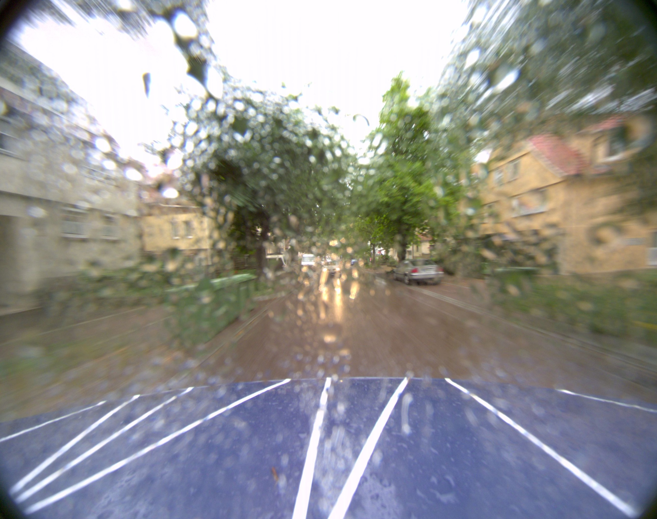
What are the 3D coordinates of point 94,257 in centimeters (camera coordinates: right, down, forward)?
(-1045, -22, 1026)

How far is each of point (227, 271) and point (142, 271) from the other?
7.78 m

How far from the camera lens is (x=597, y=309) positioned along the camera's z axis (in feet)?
13.7

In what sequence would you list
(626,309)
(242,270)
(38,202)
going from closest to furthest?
(38,202)
(626,309)
(242,270)

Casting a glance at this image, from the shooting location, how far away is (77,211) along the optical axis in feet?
31.8

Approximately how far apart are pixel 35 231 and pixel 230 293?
2.99m

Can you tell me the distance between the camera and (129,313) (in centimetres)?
769

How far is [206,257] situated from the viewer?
17.7 m

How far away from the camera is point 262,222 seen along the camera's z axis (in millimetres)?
10744

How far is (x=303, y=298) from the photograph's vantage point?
391 inches

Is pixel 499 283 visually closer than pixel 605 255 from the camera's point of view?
Yes

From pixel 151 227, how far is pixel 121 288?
1133 centimetres

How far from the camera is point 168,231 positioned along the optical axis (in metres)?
18.1

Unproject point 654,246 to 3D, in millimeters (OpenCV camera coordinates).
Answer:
(17588, -837, 12500)

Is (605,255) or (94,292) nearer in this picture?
(94,292)

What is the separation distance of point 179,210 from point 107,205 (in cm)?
703

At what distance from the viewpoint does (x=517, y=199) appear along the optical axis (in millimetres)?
15568

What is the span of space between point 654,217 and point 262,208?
12.7 m

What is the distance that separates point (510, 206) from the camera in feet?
52.6

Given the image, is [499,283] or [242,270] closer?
[499,283]

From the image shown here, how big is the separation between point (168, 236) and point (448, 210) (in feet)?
65.1

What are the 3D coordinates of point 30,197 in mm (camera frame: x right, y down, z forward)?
(-3911, -844, 3018)

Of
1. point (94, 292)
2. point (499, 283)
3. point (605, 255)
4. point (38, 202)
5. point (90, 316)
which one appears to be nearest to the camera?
point (38, 202)
